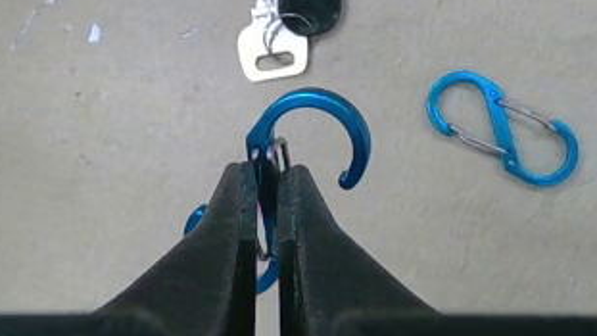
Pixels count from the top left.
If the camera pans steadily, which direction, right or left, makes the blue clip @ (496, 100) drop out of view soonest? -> left
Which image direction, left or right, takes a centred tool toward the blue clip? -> right
